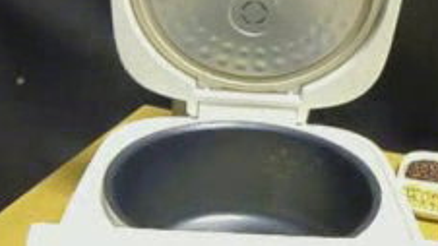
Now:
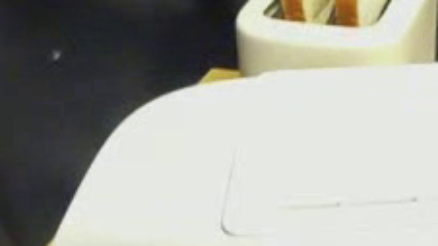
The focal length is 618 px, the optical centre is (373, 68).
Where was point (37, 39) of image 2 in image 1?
[7, 63]
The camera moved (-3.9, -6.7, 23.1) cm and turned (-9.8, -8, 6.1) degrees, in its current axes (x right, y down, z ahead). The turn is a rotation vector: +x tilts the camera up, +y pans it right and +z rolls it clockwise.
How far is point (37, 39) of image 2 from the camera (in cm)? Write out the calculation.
Same point in image 1: (7, 63)
Lens distortion: too large to triangulate
Depth by eye ~ 72.4 cm
